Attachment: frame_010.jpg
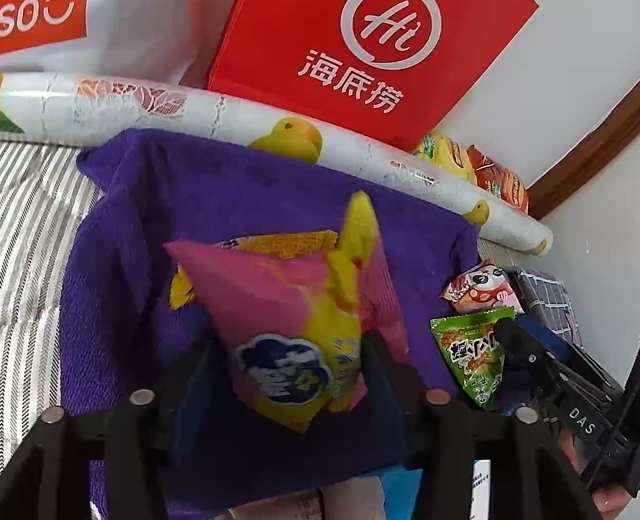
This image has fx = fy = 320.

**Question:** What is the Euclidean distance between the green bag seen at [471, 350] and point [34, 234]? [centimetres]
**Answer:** Around 31.9 centimetres.

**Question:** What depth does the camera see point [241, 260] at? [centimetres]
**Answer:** Depth: 10.8 centimetres.

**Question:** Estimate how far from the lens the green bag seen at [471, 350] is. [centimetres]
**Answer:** About 22.8 centimetres.

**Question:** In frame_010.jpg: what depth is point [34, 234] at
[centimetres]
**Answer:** 13.4 centimetres or so.

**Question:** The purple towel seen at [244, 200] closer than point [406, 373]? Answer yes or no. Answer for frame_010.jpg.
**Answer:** No

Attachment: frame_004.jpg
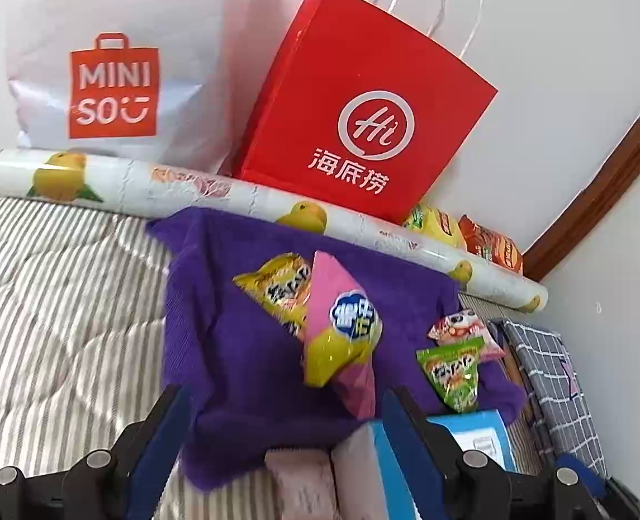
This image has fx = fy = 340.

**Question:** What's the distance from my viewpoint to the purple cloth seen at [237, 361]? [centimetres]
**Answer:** That's 24.7 centimetres.

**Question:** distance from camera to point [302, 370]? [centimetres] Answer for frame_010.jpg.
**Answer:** 10.2 centimetres from the camera.

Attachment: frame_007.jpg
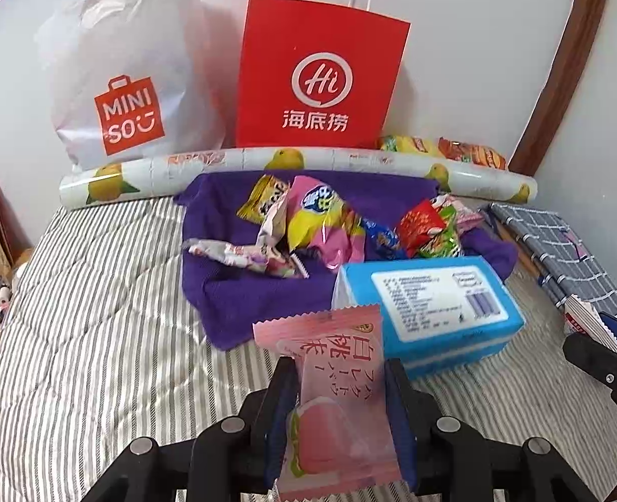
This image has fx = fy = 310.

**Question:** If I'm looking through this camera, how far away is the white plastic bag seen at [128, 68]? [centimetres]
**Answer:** The camera is 28.5 centimetres from the white plastic bag seen at [128, 68].

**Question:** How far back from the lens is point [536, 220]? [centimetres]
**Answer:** Looks like 45.0 centimetres.

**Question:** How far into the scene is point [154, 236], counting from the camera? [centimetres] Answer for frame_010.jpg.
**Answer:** I'd say 16.4 centimetres.

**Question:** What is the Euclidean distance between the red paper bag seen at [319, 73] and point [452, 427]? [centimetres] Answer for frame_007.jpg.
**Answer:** It's about 43.2 centimetres.

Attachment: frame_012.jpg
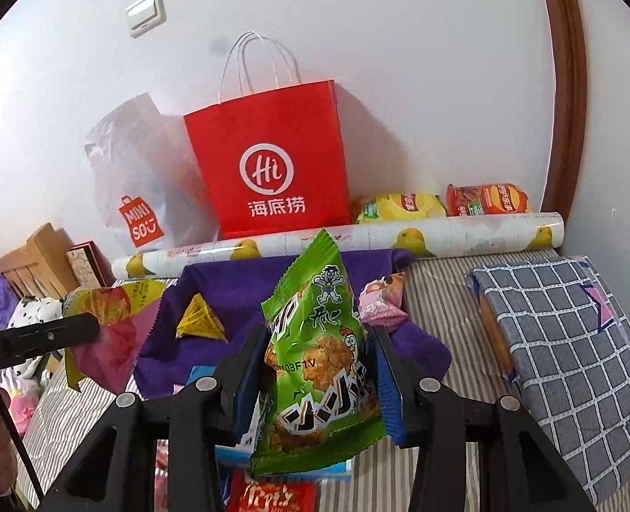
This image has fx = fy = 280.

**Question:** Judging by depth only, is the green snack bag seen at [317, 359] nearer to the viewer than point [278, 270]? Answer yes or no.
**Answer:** Yes

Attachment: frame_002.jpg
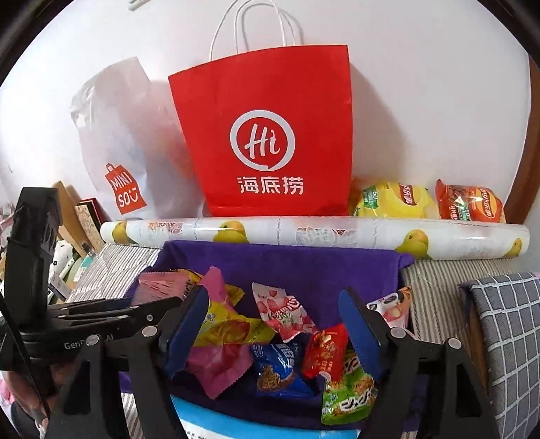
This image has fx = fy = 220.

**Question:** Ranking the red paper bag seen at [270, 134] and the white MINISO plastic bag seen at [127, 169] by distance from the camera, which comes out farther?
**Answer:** The white MINISO plastic bag, it's more distant.

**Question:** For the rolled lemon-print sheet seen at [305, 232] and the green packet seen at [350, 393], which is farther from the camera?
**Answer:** the rolled lemon-print sheet

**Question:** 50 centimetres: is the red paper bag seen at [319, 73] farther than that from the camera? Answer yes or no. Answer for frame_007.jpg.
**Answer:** No

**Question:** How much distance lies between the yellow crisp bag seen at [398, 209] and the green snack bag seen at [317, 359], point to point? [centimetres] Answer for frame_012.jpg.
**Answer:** About 41.4 centimetres apart.

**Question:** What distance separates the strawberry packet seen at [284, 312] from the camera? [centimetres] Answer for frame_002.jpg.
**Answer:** About 19.8 centimetres.

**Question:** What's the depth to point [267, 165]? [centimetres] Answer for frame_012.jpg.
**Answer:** Point [267, 165] sits about 39.6 centimetres away.

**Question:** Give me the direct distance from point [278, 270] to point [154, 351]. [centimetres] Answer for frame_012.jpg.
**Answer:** About 21.6 centimetres apart.

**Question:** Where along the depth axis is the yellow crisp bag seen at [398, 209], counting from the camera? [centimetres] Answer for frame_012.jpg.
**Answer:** Maybe 45.6 centimetres.

